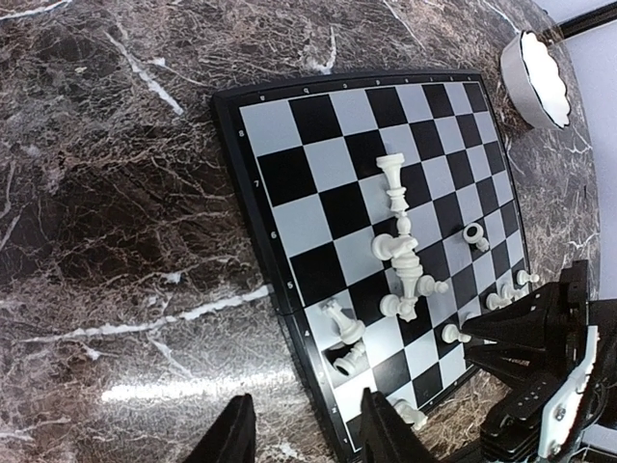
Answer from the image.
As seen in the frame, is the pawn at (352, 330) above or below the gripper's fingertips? above
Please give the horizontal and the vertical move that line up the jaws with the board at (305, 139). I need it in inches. left by 0.0 inches; up by 2.3 inches
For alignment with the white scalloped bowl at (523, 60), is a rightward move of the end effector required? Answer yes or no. yes
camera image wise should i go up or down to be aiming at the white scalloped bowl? up
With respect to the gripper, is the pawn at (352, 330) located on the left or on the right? right
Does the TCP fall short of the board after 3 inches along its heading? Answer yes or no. yes
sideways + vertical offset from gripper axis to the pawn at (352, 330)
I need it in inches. right by 1.1 inches; down by 1.9 inches
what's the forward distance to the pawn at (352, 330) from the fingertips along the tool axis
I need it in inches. about 3.7 inches
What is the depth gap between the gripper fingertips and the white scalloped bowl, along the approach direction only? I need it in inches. about 11.2 inches
